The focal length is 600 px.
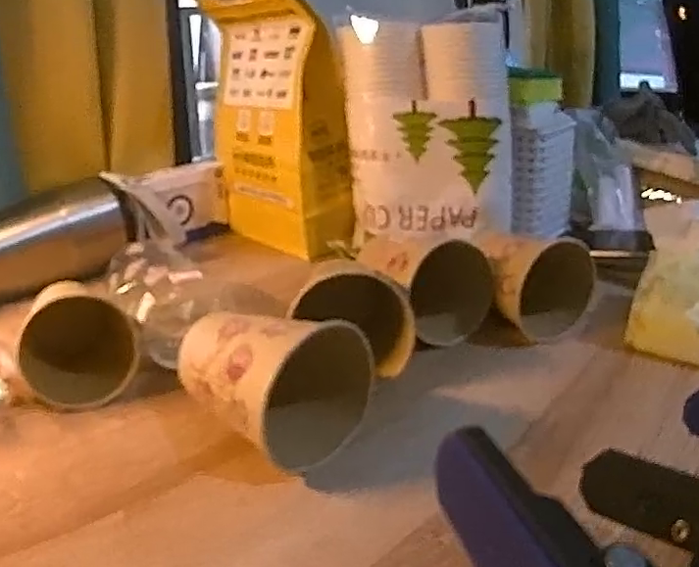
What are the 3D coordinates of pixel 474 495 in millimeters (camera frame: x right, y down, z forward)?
(25, 38, 106)

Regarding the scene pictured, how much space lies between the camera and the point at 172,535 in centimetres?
23.6

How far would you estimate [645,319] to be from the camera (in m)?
0.378

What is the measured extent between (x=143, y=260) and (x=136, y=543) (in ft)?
0.703

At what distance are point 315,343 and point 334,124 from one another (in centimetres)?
29.4

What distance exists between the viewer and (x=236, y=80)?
22.67 inches

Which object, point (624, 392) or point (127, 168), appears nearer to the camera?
point (624, 392)

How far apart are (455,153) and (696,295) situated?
0.226 metres

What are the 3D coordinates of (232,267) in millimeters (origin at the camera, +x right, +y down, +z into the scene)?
(-107, -15, 549)

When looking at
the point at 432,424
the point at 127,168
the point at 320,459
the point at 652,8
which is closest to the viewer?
the point at 320,459

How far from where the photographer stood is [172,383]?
1.175ft

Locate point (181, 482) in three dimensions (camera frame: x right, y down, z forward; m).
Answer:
(-0.076, 0.096, 0.270)

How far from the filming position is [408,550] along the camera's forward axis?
23.6 cm

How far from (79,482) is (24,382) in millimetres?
78

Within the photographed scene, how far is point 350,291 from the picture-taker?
13.56 inches

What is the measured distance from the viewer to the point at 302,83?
0.506 metres

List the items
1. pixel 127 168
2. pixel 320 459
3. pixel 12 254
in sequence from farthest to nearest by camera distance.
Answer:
pixel 127 168 → pixel 12 254 → pixel 320 459

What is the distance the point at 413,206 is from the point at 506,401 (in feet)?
0.708

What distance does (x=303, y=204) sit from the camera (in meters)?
0.540

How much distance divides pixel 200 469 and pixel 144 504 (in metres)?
0.036

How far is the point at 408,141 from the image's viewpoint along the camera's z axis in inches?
19.37

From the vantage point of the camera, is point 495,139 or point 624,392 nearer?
point 624,392

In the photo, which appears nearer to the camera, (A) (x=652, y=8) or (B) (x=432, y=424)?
(B) (x=432, y=424)
